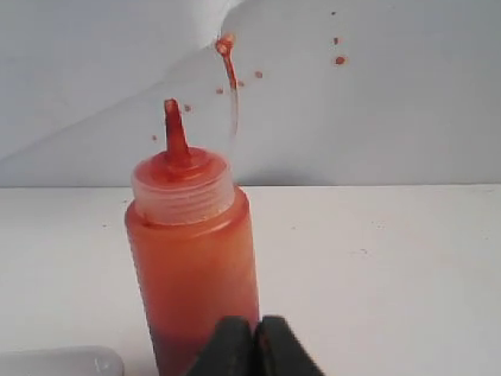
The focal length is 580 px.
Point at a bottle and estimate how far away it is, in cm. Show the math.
Location: (192, 267)
Opposite edges: (131, 255), (252, 229)
Size in pixels = √((252 - 131)² + (255 - 229)²) = 124 px
Real size ≈ 7.3 cm
Depth = focal length × real size / size in pixels = 580 × 7.3 / 124 = 34.1 cm
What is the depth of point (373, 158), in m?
0.71
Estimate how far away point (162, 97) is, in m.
0.69
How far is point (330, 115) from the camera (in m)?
0.69
